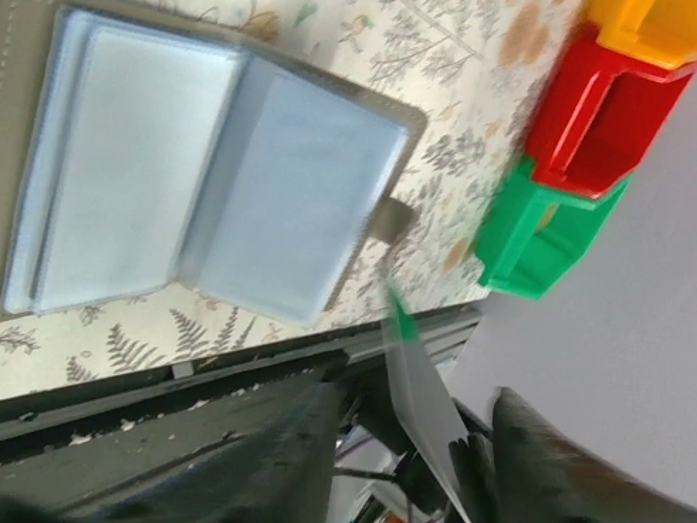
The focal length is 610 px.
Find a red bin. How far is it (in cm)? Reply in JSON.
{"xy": [592, 87], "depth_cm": 48.3}
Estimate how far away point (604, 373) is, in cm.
79.5
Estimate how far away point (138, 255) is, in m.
0.215
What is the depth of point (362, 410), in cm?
54.5
